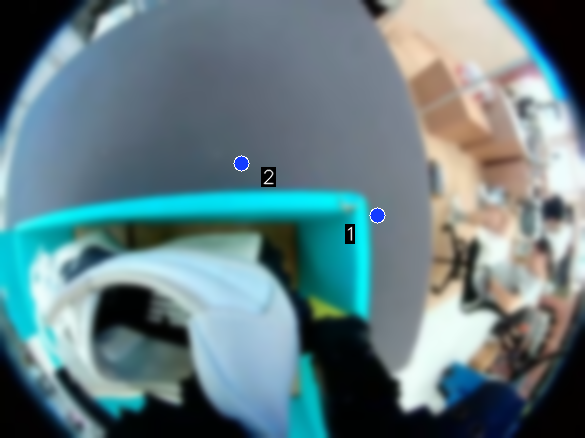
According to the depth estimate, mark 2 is 21.0 centimeters from the camera.
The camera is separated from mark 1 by 24.2 centimeters.
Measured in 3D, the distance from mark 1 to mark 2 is 18.6 centimeters.
